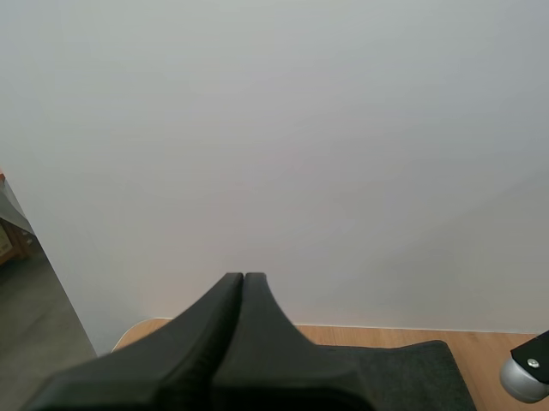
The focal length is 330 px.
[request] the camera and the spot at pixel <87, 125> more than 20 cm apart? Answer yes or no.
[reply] Yes.
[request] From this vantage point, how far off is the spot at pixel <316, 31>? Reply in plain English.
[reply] I'd estimate 33.8 cm.
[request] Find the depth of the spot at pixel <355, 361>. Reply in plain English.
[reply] It's 46.5 cm away.
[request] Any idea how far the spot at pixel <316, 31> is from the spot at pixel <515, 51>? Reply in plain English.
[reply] The distance is about 19.9 cm.
